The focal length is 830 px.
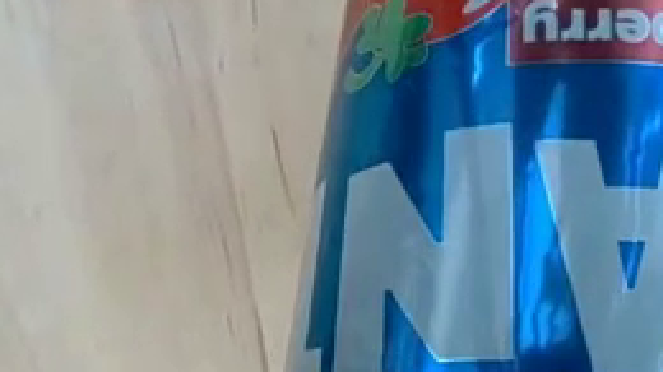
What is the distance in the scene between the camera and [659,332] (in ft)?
0.251

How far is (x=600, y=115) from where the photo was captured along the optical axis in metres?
0.083

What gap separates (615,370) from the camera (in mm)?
76

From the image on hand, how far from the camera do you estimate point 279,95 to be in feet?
0.817

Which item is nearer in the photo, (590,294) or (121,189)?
(590,294)

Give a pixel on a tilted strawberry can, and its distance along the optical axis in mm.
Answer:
(549, 230), 81 mm

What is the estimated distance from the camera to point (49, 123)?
251mm

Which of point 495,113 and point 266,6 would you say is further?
point 266,6

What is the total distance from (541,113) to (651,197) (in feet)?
0.047

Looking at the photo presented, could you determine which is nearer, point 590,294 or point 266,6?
point 590,294

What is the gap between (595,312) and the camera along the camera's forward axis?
3.06 inches

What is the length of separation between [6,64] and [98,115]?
0.089 feet

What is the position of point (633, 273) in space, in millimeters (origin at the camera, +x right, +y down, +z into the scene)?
(30, 9, 78)

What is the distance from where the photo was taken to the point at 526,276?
0.263 feet

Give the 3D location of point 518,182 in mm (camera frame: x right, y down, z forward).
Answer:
(19, 0, 83)

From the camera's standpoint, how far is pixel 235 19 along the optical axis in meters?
0.248

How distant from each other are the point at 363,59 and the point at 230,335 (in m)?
0.166

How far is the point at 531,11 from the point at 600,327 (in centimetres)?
3.5
